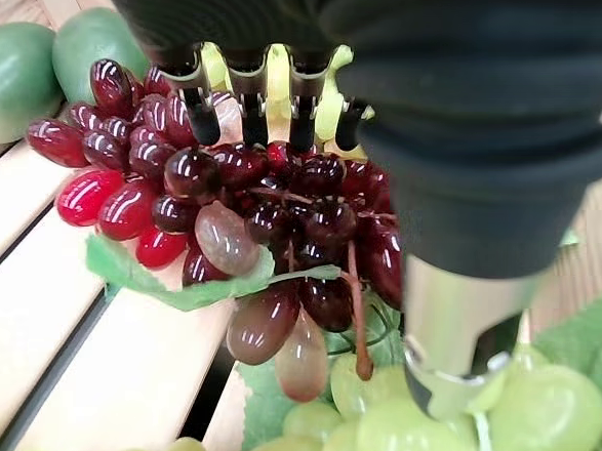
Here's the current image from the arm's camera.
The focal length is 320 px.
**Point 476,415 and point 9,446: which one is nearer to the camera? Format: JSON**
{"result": "point 476,415"}

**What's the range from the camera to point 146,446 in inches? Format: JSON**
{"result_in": 4.4}

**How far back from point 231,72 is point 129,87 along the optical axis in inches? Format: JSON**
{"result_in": 1.3}

